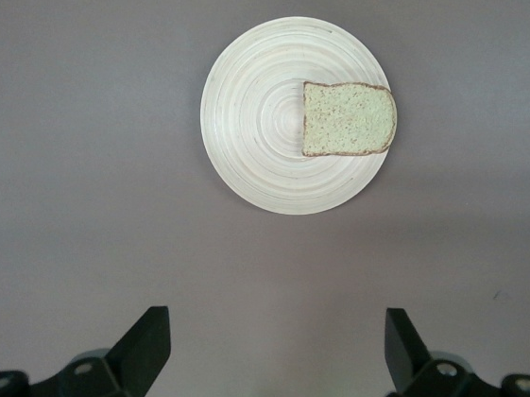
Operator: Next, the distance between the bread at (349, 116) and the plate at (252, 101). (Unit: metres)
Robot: 0.157 m
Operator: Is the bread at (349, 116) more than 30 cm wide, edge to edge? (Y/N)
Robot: N
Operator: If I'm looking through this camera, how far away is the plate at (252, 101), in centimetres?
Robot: 59.1 cm
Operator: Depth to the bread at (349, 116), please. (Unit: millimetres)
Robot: 563 mm
